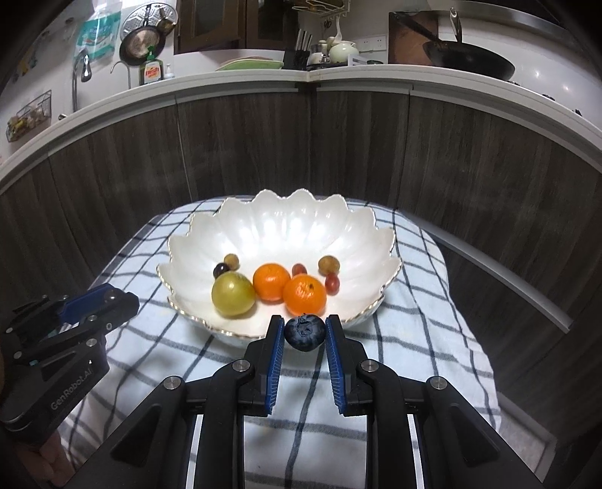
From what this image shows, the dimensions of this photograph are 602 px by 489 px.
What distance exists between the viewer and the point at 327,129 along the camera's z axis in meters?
0.667

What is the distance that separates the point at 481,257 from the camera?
1.402 feet

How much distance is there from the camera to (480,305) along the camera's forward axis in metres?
0.454

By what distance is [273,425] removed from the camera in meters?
0.157

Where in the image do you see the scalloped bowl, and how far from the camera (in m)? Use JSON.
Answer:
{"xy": [286, 226], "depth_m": 0.373}

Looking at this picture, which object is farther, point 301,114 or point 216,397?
point 301,114

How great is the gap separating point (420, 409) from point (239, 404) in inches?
2.48

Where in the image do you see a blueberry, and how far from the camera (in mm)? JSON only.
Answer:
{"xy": [305, 333], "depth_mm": 113}

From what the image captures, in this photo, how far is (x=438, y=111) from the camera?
1.213 ft

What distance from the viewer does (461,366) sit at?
0.582 feet

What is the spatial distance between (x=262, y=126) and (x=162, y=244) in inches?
19.10

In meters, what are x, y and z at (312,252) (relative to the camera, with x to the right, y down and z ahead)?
(0.011, -0.011, 0.346)

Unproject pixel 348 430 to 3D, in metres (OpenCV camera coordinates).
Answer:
(0.037, 0.141, 0.152)

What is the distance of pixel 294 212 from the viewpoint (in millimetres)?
373

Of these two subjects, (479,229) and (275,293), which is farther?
(479,229)

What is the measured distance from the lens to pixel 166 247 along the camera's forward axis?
0.364m

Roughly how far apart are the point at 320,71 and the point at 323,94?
84mm

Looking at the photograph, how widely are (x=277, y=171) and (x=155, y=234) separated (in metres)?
0.480

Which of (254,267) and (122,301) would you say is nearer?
(122,301)
